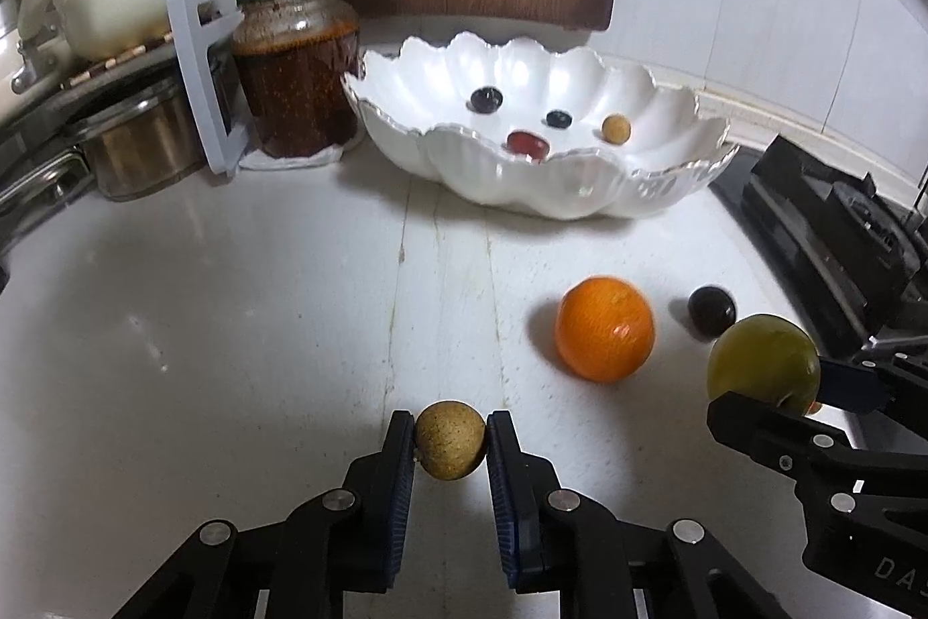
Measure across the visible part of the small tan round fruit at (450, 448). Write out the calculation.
Physical span ≈ 2.3 cm
Endpoints: (450, 400), (450, 481)
Apparent span = 481 - 400 = 81 px
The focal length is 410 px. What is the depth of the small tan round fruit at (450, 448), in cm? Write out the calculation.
Distance from the camera = focal length × physical span / apparent span = 410 × 2.3 / 81 = 11.6 cm
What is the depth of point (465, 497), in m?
0.142
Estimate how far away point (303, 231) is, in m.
0.242
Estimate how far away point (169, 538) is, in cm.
12.1
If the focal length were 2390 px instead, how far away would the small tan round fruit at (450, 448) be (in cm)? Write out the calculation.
Distance from the camera = focal length × physical span / apparent span = 2390 × 2.3 / 81 = 67.9 cm
